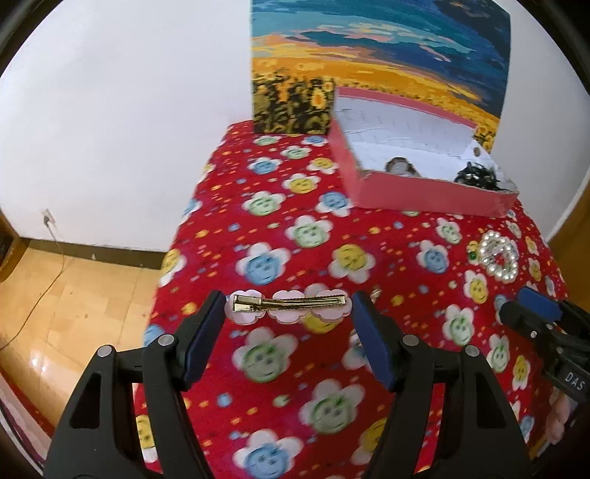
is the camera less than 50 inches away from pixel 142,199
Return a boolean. True
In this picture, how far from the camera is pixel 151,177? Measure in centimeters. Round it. ~48 centimeters
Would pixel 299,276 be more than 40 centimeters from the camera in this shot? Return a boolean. False
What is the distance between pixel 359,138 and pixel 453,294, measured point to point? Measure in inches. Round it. ~11 inches
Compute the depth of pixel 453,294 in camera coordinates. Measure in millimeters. ~164 millimeters
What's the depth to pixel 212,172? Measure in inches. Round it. ~11 inches
